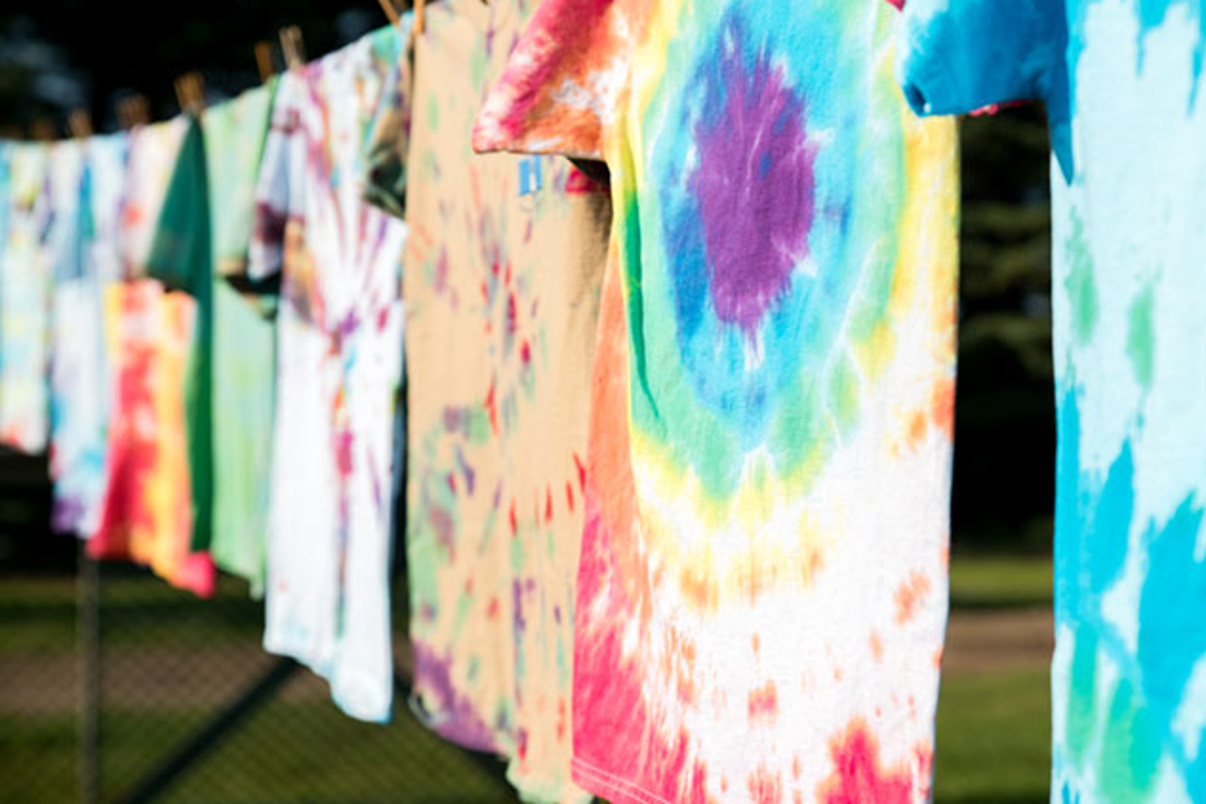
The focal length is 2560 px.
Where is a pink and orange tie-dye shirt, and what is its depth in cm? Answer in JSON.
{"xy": [147, 385], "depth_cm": 353.2}
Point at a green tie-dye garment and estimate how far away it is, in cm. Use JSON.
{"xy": [223, 328], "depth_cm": 325.8}
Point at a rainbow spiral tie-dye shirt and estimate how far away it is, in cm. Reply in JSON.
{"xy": [334, 372], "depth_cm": 286.7}
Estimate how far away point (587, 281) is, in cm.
228.7
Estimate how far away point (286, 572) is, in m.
2.971
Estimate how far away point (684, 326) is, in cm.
212.1
